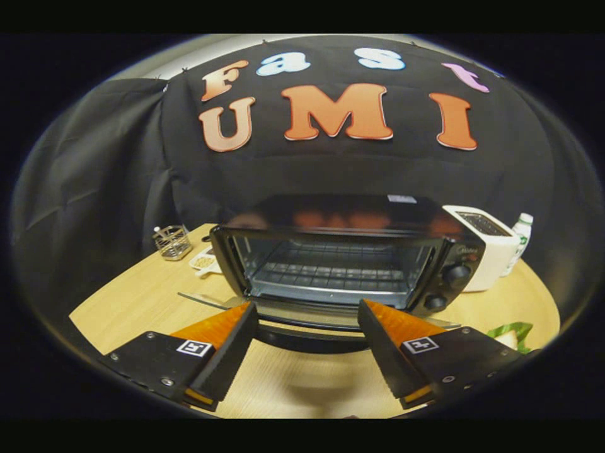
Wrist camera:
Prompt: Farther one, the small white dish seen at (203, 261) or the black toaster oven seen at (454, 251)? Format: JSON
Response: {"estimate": "small white dish"}

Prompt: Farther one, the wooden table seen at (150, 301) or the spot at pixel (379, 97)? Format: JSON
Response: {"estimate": "spot at pixel (379, 97)"}

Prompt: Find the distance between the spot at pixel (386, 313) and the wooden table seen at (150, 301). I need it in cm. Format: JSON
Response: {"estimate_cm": 48.4}

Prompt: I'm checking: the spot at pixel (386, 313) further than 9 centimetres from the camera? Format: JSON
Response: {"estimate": true}

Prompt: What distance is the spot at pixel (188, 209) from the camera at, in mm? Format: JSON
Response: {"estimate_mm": 924}

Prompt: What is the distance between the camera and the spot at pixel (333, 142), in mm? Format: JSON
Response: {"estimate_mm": 593}

